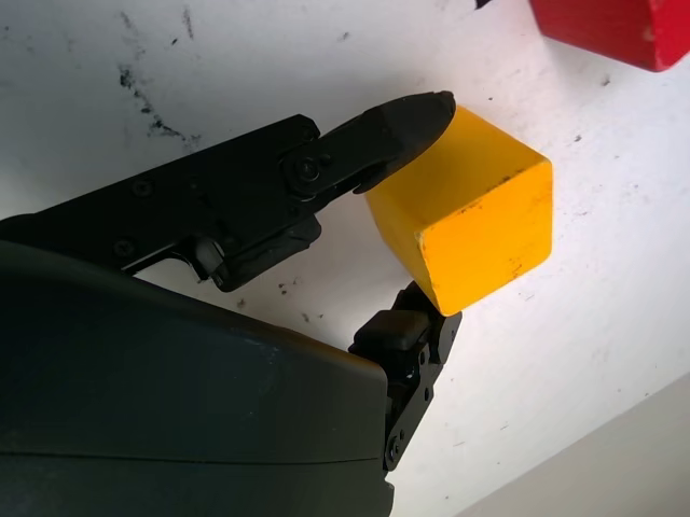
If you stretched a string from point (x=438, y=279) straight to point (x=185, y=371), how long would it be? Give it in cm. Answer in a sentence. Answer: They're about 9.7 centimeters apart.
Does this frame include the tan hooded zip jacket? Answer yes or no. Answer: No
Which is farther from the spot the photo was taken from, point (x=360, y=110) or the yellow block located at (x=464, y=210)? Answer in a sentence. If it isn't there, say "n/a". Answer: It's point (x=360, y=110).
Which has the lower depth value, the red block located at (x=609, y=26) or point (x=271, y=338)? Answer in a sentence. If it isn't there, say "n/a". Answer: Point (x=271, y=338) is nearer the lens.
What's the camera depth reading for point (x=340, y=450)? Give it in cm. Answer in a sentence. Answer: I'd estimate 8.6 centimeters.
